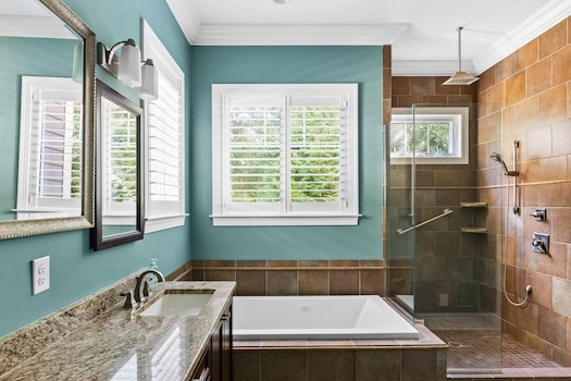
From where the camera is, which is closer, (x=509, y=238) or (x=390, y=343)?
(x=390, y=343)

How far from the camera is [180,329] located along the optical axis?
1.49 metres

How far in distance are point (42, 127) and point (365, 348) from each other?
6.56ft

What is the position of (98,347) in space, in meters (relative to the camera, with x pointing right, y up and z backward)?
(-0.59, -0.50, -1.30)

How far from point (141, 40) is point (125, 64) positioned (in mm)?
576

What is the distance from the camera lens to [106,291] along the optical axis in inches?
70.6

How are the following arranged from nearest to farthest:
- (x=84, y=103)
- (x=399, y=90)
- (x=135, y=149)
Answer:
1. (x=84, y=103)
2. (x=135, y=149)
3. (x=399, y=90)

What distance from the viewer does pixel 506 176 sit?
3.57 m

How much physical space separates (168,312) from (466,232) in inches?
88.8

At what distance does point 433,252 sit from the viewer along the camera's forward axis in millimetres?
3235

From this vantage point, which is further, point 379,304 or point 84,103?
point 379,304

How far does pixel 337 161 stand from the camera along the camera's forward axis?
3.61m

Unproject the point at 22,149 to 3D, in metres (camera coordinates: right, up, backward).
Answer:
(-0.76, 0.12, -1.21)

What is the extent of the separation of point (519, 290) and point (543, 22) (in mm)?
2216

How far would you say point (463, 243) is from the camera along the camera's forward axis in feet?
10.5

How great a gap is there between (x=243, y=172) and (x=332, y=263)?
43.0 inches

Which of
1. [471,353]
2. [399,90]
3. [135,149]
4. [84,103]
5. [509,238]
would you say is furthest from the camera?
[399,90]

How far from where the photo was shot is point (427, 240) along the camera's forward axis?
10.6ft

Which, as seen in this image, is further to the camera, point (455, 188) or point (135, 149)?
point (455, 188)

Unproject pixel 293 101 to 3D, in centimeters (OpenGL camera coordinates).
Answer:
(6, 75, -362)

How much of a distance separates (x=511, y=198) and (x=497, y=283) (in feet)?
2.73

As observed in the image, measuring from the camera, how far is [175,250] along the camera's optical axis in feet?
9.97

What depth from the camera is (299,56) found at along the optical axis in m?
3.65
